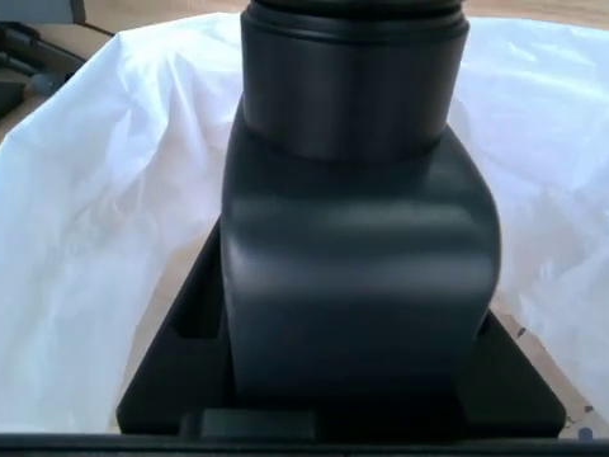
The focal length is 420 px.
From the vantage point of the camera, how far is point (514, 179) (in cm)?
15.8

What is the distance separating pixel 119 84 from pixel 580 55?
0.482ft

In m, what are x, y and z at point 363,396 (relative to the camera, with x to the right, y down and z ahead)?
(0.010, 0.028, 0.070)

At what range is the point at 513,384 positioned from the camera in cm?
7.4

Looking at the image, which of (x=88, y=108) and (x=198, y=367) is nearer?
(x=198, y=367)

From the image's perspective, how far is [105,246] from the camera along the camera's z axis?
0.151m

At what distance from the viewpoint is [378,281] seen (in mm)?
57

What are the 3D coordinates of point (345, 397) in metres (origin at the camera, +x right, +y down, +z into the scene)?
(0.007, 0.028, 0.070)

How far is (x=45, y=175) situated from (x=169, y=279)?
80 millimetres

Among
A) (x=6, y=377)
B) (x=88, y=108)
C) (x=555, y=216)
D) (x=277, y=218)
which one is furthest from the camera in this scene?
(x=555, y=216)

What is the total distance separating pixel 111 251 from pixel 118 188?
0.024 meters

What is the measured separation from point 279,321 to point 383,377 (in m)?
0.021

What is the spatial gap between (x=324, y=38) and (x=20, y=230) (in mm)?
107

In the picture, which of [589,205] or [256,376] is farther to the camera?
[589,205]

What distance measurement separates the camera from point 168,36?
14.1 cm

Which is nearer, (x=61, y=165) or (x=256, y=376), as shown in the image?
(x=256, y=376)

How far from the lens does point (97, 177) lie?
0.461 ft

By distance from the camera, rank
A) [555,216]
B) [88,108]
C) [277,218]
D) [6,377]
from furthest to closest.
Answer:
[555,216]
[88,108]
[6,377]
[277,218]

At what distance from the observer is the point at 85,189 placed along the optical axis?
13.7cm

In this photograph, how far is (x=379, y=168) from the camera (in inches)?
2.46

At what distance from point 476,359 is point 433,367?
16mm

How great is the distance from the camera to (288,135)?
0.063 m

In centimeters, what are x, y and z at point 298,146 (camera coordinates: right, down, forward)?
(-0.1, -1.2, 6.3)
